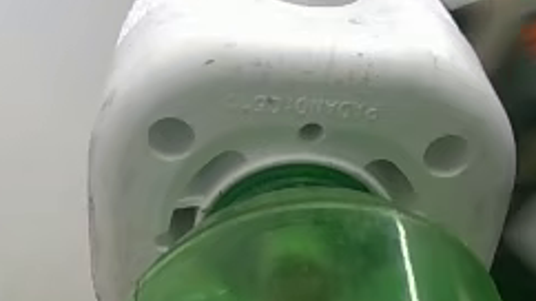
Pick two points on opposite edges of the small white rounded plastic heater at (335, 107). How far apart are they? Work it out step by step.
Actual span: about 4.7 cm
Endpoints: (88, 151), (487, 81)
Span in pixels = sqrt((487 - 88)^2 + (151 - 81)^2) = 405 px
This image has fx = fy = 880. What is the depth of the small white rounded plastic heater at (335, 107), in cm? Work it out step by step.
Depth = focal length * actual span / span in pixels = 880 * 4.7 / 405 = 10.2 cm
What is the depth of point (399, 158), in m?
0.100
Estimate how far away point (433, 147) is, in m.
0.102
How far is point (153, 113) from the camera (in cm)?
9.6
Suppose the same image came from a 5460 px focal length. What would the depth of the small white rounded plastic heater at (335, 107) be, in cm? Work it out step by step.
Depth = focal length * actual span / span in pixels = 5460 * 4.7 / 405 = 63.4 cm
